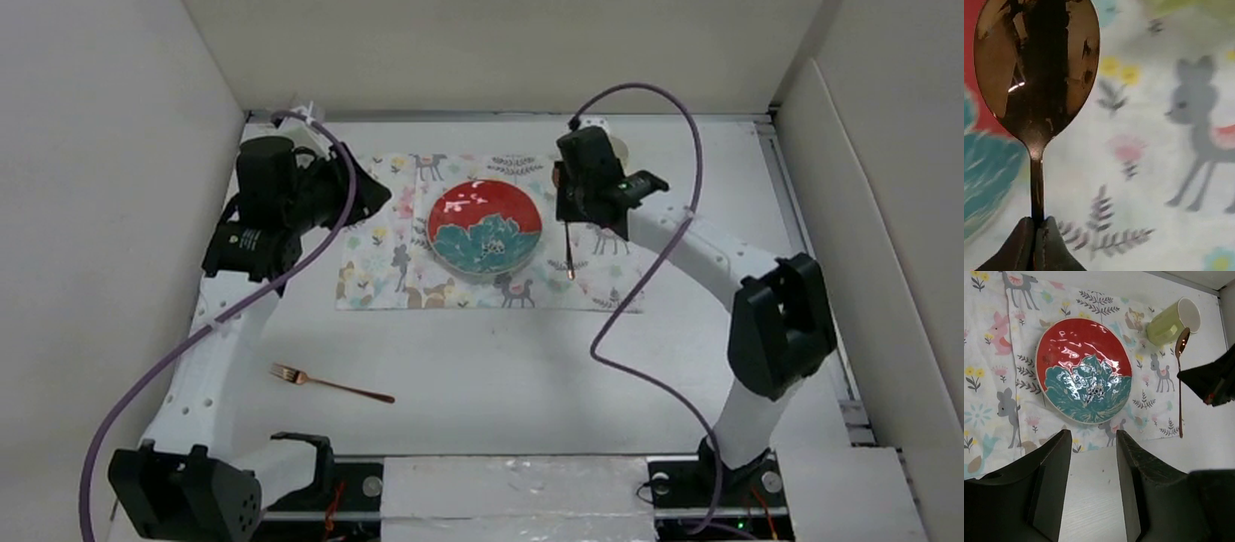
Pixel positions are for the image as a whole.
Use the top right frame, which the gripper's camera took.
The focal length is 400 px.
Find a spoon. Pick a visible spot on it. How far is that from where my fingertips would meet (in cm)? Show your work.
Where the fingertips would meet: pixel (1038, 226), depth ≈ 14.9 cm
Spoon: pixel (1036, 51), depth ≈ 12.0 cm
Forward = object depth - fingertip depth = 12.0 - 14.9 = -2.9 cm
Right of the fingertips ≈ 0.0 cm
Down from the fingertips ≈ -5.7 cm
Straight-line distance = sqrt(forward^2 + right^2 + down^2) = sqrt((-2.9)^2 + 0.0^2 + (-5.7)^2) = 6.4 cm
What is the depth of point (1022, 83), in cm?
12.4
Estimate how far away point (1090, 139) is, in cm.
27.3
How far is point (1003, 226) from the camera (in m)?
0.282
